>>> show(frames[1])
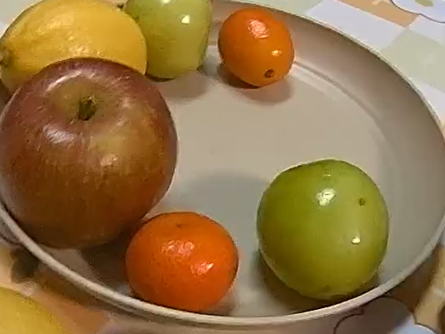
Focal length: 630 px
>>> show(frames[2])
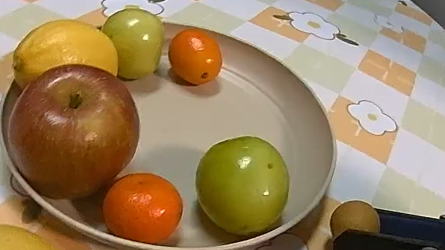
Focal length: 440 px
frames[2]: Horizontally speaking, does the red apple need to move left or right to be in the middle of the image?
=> Right.
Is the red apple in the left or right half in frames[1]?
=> Left.
